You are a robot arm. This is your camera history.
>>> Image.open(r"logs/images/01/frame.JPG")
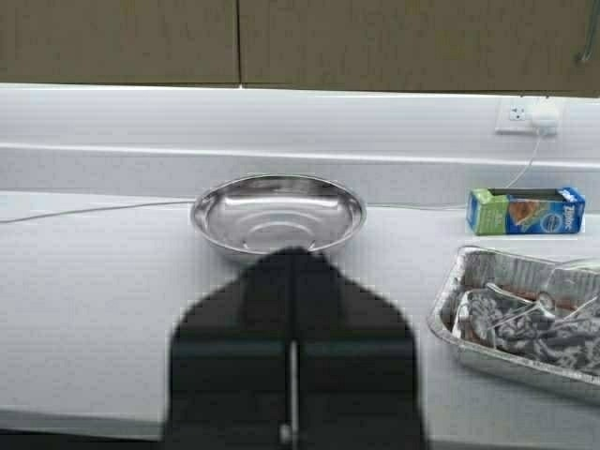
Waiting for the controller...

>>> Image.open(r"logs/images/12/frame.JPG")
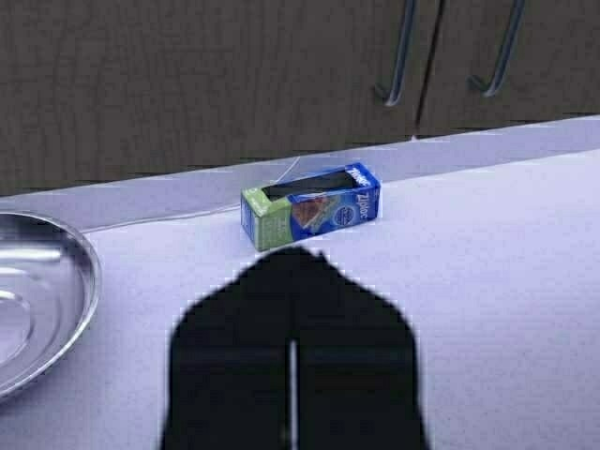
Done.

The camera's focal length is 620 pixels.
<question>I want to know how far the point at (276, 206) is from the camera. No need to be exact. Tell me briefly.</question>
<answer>Depth: 744 mm.</answer>
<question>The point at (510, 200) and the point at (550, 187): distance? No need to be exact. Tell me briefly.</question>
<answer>Best guess: 74 mm.</answer>
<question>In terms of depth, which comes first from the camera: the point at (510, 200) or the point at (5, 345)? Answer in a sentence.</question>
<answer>The nearer one is the point at (5, 345).</answer>
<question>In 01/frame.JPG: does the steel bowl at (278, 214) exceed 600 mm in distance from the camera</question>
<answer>Yes.</answer>
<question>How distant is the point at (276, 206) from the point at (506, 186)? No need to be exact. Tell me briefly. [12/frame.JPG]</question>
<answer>~369 mm</answer>
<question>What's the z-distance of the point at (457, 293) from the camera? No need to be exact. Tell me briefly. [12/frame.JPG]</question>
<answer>Depth: 751 mm.</answer>
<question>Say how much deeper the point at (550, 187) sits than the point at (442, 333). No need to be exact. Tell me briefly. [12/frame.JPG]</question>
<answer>Close to 210 mm.</answer>
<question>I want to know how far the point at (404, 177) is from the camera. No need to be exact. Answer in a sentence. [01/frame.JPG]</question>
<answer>It's roughly 1075 mm from the lens.</answer>
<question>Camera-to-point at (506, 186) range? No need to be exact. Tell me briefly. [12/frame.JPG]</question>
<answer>912 mm from the camera.</answer>
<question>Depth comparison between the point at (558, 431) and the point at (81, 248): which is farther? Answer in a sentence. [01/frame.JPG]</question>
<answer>The more distant is the point at (81, 248).</answer>
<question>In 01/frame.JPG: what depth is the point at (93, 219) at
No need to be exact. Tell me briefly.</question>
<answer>Approximately 1059 mm.</answer>
